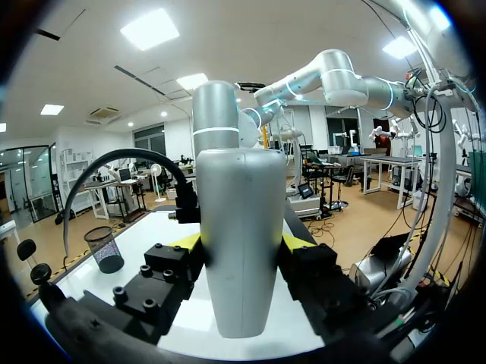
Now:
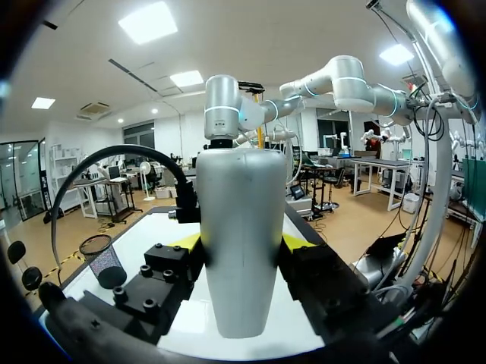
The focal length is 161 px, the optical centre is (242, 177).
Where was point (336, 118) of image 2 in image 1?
[345, 116]
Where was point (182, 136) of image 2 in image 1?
[192, 138]
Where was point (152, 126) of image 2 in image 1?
[162, 128]
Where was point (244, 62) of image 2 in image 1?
[249, 63]
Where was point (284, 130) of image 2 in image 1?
[290, 129]
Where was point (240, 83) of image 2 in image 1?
[242, 84]
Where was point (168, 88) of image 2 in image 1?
[176, 91]
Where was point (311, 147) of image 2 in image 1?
[321, 146]
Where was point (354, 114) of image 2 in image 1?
[361, 111]
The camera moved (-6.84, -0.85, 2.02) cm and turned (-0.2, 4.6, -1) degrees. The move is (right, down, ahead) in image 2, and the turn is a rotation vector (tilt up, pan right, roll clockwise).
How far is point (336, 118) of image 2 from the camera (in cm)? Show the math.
In image 1: (345, 116)
Lens distortion: too large to triangulate
Depth ≈ 500.8 cm
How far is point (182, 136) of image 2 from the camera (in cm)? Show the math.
In image 1: (192, 138)
Lens distortion: small
Corrected for the turn = (192, 138) rotated by (0.2, -4.6, 1) degrees = (178, 135)
Parallax in x = 178 - 182 = -4 px, too small to triangulate
Depth ≈ 505.8 cm
